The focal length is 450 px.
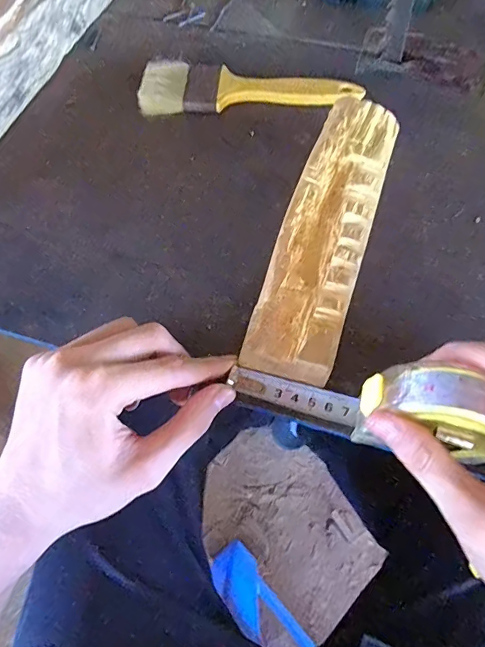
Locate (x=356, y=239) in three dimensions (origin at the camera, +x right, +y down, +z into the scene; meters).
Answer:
(0.066, -0.048, 0.261)

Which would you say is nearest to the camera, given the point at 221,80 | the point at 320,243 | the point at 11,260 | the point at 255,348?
the point at 255,348

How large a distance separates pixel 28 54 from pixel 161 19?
0.124 meters

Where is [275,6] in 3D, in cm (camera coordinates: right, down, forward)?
(3.0, -28.9, 41.1)

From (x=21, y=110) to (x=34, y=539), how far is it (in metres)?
0.332

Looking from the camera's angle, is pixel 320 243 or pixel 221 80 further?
pixel 221 80

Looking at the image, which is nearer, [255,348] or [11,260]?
[255,348]

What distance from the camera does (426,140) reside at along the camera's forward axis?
34.2cm

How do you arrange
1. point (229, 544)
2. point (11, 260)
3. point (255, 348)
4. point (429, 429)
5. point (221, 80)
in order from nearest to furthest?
point (429, 429) < point (255, 348) < point (11, 260) < point (221, 80) < point (229, 544)

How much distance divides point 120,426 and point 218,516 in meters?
0.772

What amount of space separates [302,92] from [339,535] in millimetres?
830

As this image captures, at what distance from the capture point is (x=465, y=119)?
35.3 centimetres

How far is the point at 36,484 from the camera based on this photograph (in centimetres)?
22.4

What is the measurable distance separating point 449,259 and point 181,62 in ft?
0.877

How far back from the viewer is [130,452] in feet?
0.754

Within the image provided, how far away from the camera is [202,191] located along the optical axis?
342mm

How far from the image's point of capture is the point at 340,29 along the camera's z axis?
39.1cm

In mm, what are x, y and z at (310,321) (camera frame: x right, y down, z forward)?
(37, -1, 247)

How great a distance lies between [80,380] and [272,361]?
9.8 cm

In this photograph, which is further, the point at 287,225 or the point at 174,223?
the point at 174,223

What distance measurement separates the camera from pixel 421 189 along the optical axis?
32.3 centimetres

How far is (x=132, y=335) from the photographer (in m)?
0.246

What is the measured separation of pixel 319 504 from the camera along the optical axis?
938mm
